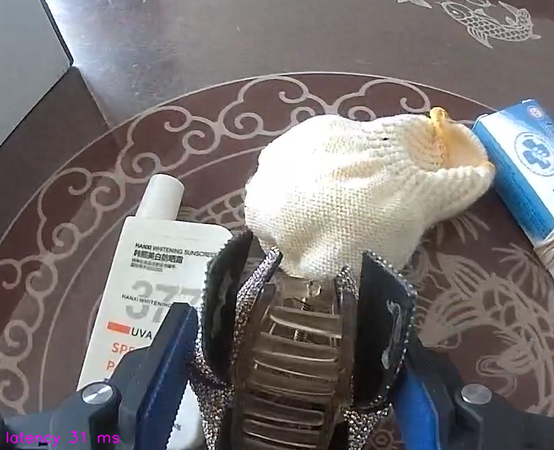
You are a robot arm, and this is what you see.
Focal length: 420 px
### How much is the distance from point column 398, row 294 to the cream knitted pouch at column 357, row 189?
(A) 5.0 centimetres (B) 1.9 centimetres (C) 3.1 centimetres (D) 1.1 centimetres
(A)

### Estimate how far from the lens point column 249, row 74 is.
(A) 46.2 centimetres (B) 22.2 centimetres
(B)

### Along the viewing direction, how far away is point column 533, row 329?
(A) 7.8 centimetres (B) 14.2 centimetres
(B)

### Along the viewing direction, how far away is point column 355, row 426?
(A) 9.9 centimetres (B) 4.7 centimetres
(A)

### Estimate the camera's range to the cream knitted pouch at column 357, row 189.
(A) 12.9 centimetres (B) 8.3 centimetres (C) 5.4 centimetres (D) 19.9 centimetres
(A)

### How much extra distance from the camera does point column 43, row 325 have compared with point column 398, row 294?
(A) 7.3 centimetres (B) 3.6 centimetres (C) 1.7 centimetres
(A)

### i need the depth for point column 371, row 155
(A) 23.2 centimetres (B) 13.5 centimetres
(B)

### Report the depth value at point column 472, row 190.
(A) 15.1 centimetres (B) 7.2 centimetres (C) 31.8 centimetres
(A)

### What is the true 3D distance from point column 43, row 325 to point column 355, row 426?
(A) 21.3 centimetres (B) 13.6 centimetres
(B)

